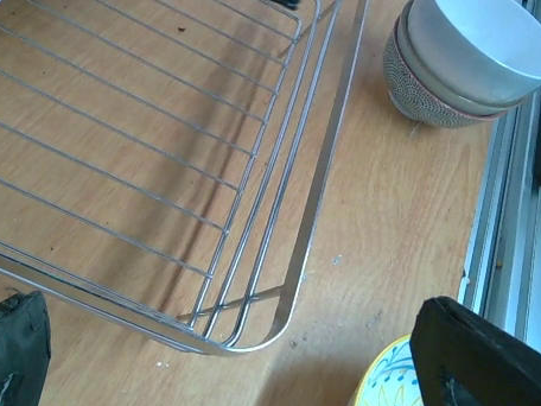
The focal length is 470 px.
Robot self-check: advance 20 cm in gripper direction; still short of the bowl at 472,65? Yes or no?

Yes.

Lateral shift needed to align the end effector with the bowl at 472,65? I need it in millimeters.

168 mm to the right.

